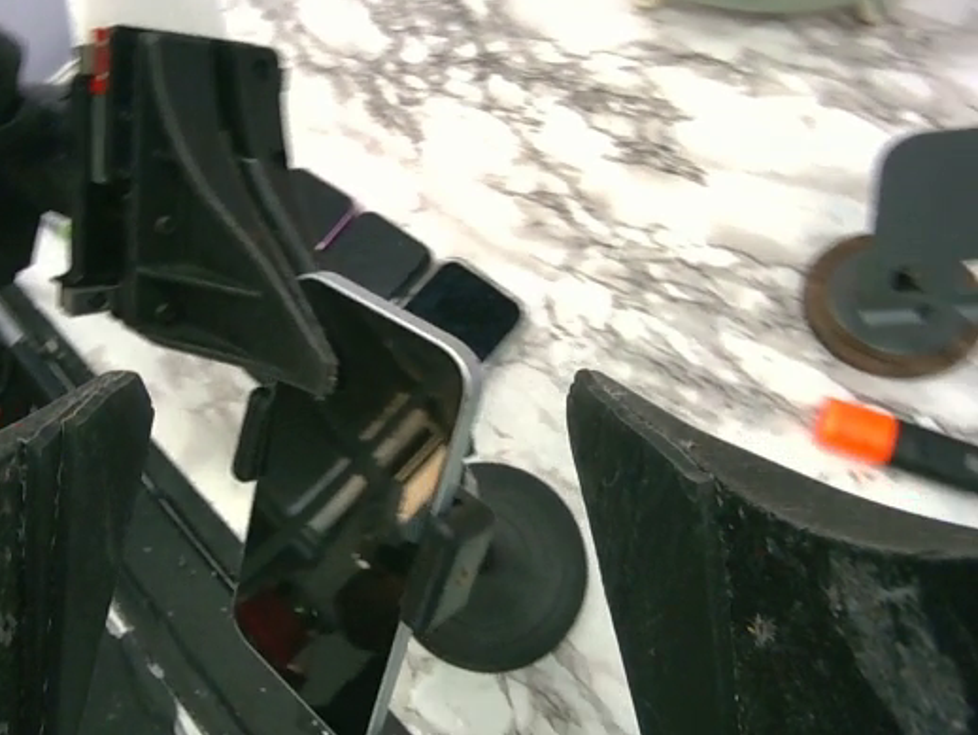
### Would the brown disc be on the left or right hand side of a person looking over the camera's shoulder?
A. left B. right
B. right

### From the viewpoint of someone looking back toward the camera, is the brown disc right of the phone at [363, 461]?
A. yes B. no
B. no

### A shout from the camera bounces off each object. Which of the phone or the brown disc sends its echo back quicker?
A. the phone B. the brown disc
A. the phone

